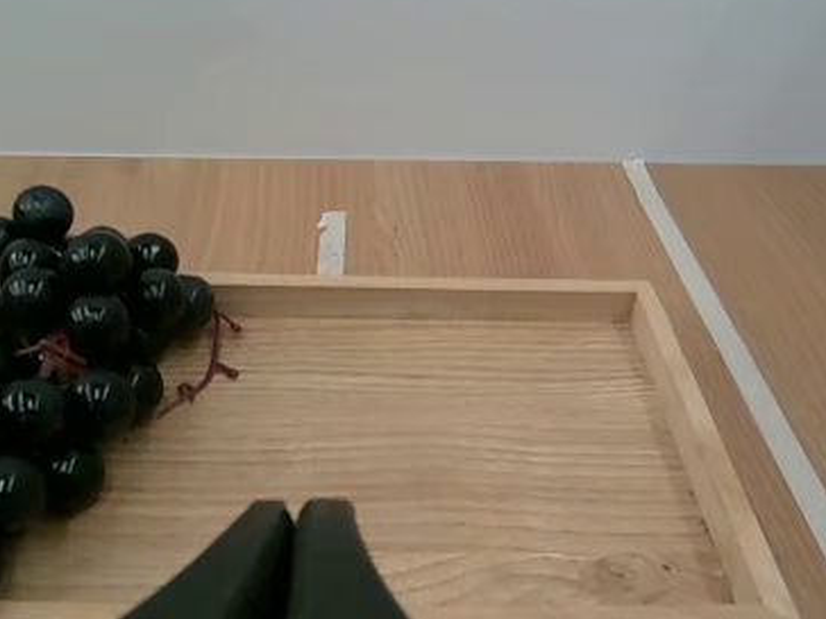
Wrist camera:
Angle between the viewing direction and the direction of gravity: 54 degrees
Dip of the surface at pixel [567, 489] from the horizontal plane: 0 degrees
